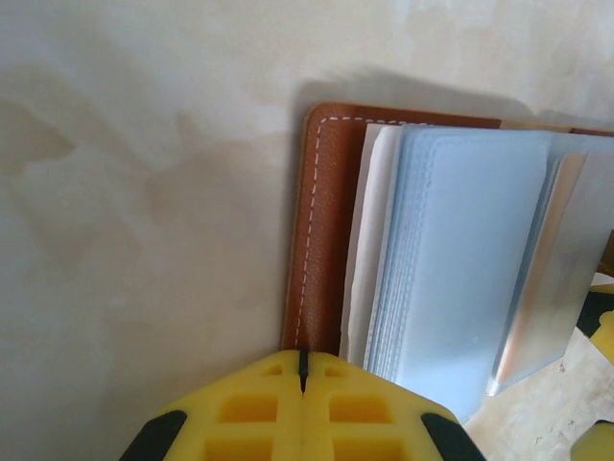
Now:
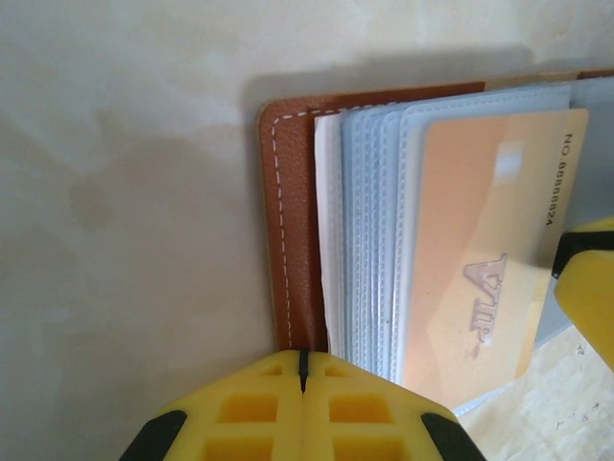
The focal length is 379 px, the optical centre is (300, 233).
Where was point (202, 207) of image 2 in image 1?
[256, 208]
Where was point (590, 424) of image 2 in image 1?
[565, 441]
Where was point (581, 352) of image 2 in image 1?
[562, 370]
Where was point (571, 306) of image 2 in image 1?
moved
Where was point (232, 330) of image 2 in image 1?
[267, 327]
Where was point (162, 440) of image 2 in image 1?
on the gripper
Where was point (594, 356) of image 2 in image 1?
[573, 374]
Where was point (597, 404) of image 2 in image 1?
[572, 422]
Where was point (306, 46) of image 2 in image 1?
[359, 67]
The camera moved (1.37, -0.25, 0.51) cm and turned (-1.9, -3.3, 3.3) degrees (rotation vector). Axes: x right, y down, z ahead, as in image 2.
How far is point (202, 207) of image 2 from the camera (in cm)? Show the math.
In image 1: (256, 208)
Lens distortion: small
Corrected for the turn = (256, 208) rotated by (1.9, 3.3, -3.3) degrees = (276, 197)
Shift in x = 276 − 202 = 74 px
Pixels from centre = 276 − 300 = -24 px
Depth = (focal length × move right − pixels from centre × move ahead) / shift = (379 × 1.37 − (-24) × 0.51) / 74 = (519.23 − (-12.24)) / 74 = 531.47 / 74 = 7.2 cm
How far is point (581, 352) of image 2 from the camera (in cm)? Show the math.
In image 1: (562, 370)
Lens distortion: small
Corrected for the turn = (562, 370) rotated by (1.9, 3.3, -3.3) degrees = (600, 345)
Shift in x = 600 − 581 = 19 px
Pixels from centre = 600 − 300 = 300 px
Depth = (focal length × move right − pixels from centre × move ahead) / shift = (379 × 1.37 − 300 × 0.51) / 19 = (519.23 − 153) / 19 = 366.23 / 19 = 19.3 cm
